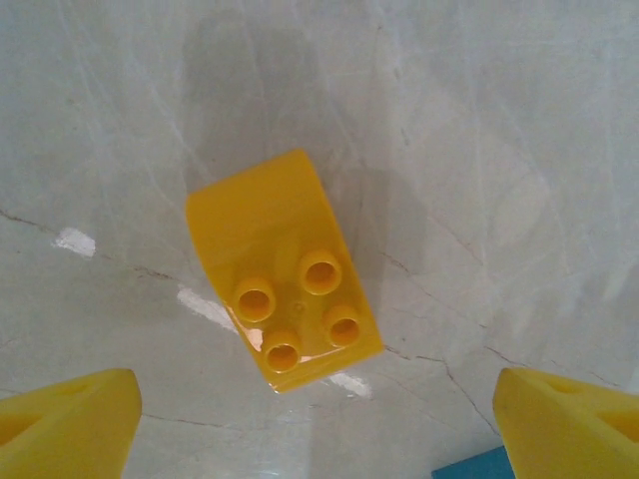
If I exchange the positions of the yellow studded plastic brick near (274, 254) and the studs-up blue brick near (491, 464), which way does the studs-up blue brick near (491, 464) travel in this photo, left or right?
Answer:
left
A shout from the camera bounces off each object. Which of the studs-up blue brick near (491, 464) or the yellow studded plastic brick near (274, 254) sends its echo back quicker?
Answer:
the yellow studded plastic brick
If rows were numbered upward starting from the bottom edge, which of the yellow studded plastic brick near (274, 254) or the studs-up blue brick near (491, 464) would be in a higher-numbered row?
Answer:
the yellow studded plastic brick
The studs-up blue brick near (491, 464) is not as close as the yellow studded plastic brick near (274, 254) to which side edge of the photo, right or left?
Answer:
left
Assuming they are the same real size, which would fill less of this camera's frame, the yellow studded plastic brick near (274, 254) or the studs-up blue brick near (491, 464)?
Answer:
the studs-up blue brick
